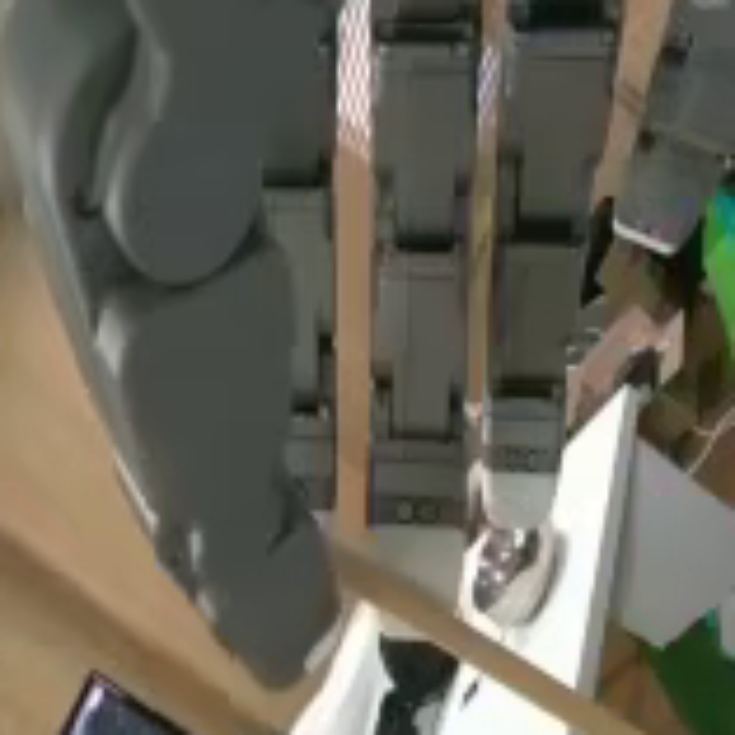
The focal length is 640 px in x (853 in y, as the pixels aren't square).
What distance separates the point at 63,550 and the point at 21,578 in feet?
0.577

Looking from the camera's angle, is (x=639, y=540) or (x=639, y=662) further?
(x=639, y=662)

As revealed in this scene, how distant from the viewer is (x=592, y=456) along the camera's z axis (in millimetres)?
689

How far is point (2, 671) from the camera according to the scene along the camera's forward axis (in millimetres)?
2242

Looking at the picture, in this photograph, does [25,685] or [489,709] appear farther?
[25,685]

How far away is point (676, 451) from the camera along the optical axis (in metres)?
1.974

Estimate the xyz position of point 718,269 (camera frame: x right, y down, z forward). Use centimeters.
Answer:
(92.3, -19.5, 166.5)

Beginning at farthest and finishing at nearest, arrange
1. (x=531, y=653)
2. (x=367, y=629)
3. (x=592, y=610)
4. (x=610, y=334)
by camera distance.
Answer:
(x=610, y=334)
(x=367, y=629)
(x=531, y=653)
(x=592, y=610)

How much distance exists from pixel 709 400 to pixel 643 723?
0.794 m

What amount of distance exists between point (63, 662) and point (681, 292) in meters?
2.399

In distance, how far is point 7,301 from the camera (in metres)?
2.628

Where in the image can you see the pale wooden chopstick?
(624, 732)

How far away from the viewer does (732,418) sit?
5.792 ft

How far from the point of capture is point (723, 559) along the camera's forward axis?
0.662m

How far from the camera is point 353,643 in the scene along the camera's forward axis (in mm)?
937

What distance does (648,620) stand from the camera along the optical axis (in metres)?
0.619

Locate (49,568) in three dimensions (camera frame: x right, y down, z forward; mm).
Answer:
(-1161, 555, 2334)

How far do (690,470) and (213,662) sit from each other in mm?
1695
